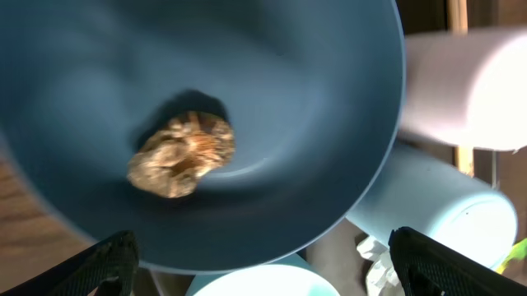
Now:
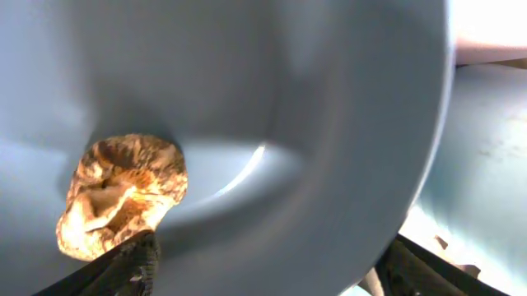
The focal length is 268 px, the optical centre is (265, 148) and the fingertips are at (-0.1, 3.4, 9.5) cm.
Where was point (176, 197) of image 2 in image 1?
[223, 162]
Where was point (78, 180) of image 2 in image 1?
[168, 130]
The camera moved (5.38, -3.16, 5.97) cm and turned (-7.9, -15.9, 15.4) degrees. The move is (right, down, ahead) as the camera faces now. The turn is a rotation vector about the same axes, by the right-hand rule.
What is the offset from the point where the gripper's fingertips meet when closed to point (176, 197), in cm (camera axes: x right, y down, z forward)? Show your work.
Same point in image 1: (223, 162)
Lens distortion: small
Without the rotation = (223, 162) rotated by (7.9, 15.9, -15.4) degrees = (297, 126)
Parallax in x = 297 - 176 = 121 px
Pixels from centre = 297 - 265 = 32 px
Depth = (focal length * move right - pixels from centre * move ahead) / parallax = (268 * 5.38 - 32 * 5.97) / 121 = (1441.84 - 191.04) / 121 = 1250.8 / 121 = 10.3 cm
Right of the camera = (x - centre x) * depth / focal length = (176 - 265) * 10.3 / 268 = -3.4 cm
Down from the camera = (y - centre y) * depth / focal length = (197 - 148) * 10.3 / 268 = 1.9 cm
From the fingertips = (right, down, depth) - fingertips = (-3.4, 1.9, 10.3) - (-0.1, 3.4, 9.5) = (-3.3, -1.5, 0.8) cm
Between the fingers? maybe
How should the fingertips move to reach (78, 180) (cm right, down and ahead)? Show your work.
Same point in image 1: (168, 130)
Lens distortion: small
Without the rotation = (168, 130) rotated by (7.9, 15.9, -15.4) degrees = (239, 110)
Parallax in x = 239 - 78 = 161 px
Pixels from centre = 239 - 265 = -26 px
Depth = (focal length * move right - pixels from centre * move ahead) / parallax = (268 * 5.38 - (-26) * 5.97) / 161 = (1441.84 - (-155.22)) / 161 = 1597.06 / 161 = 9.9 cm
Right of the camera = (x - centre x) * depth / focal length = (78 - 265) * 9.9 / 268 = -6.9 cm
Down from the camera = (y - centre y) * depth / focal length = (180 - 148) * 9.9 / 268 = 1.2 cm
From the fingertips = (right, down, depth) - fingertips = (-6.9, 1.2, 9.9) - (-0.1, 3.4, 9.5) = (-6.8, -2.2, 0.4) cm
Between the fingers? no
